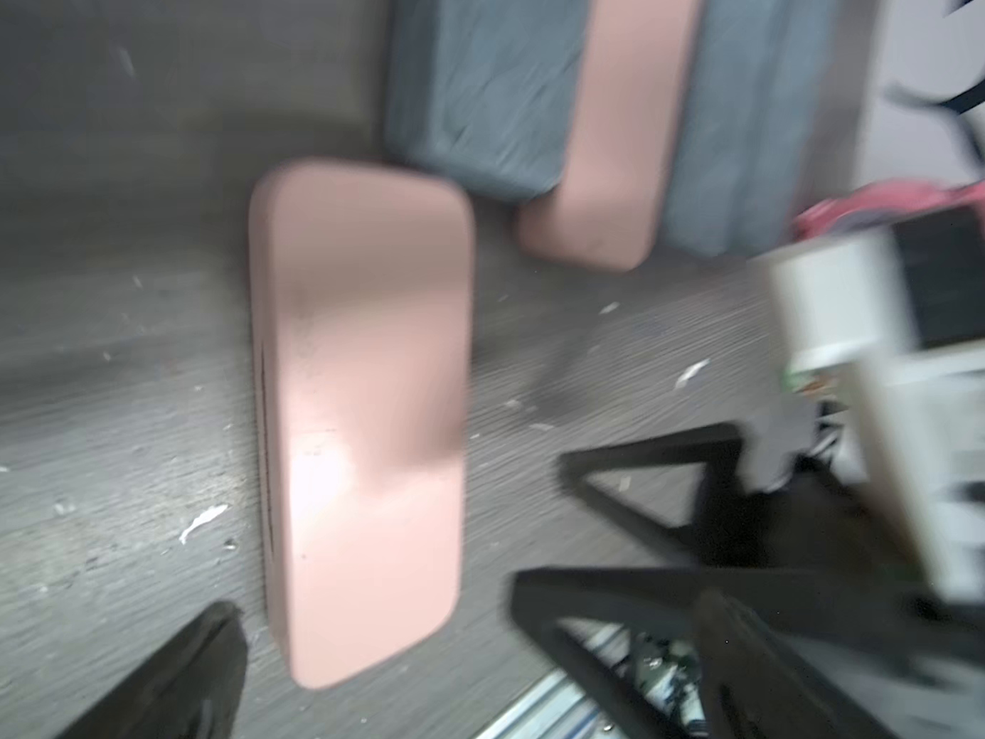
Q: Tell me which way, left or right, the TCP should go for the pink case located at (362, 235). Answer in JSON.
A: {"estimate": "left"}
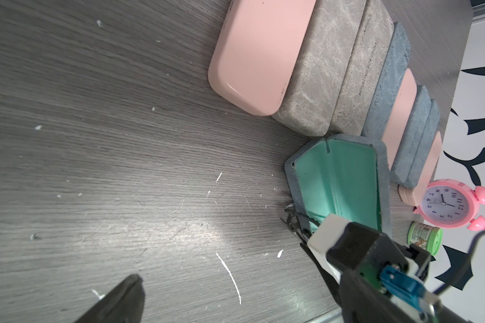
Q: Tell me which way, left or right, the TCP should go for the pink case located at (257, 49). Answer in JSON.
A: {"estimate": "right"}
